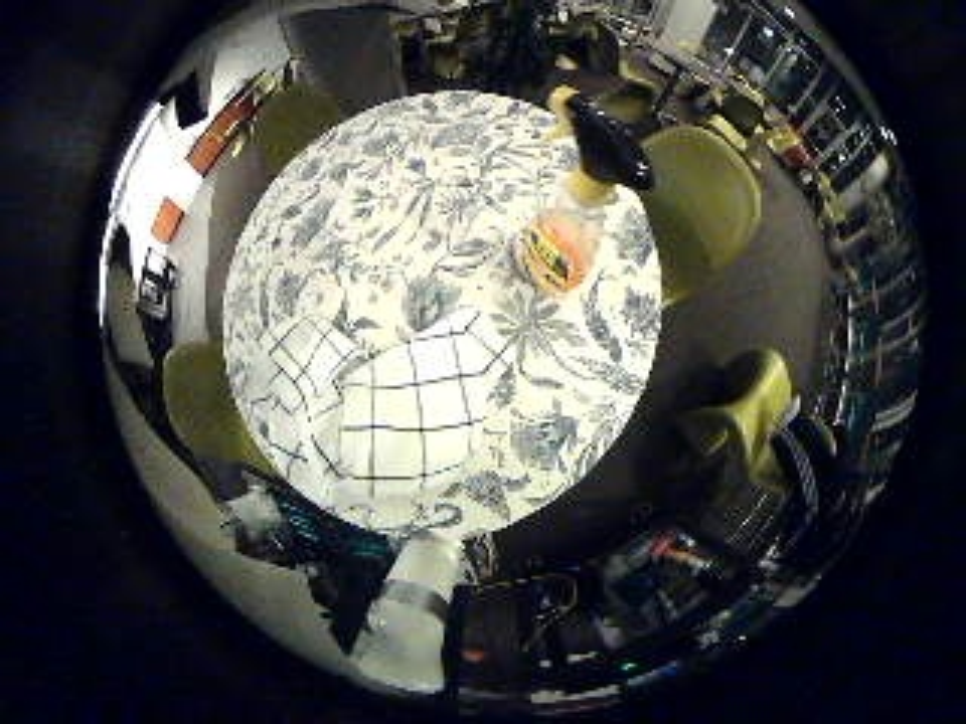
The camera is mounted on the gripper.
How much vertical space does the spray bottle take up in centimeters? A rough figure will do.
~23cm
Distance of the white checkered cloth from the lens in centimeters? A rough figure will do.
~22cm
